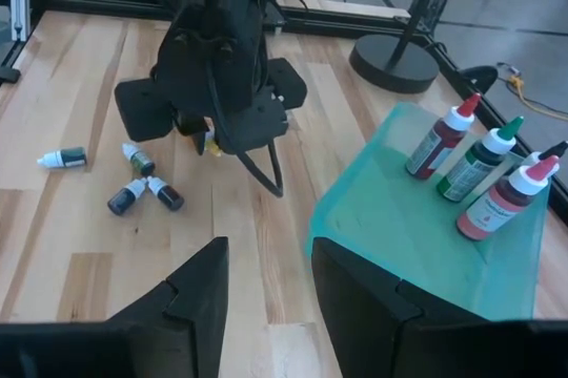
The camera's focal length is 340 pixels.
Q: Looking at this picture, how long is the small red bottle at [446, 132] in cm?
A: 11.8
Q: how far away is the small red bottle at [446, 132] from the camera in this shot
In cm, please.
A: 38.8
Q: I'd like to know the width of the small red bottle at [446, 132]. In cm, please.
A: 3.3
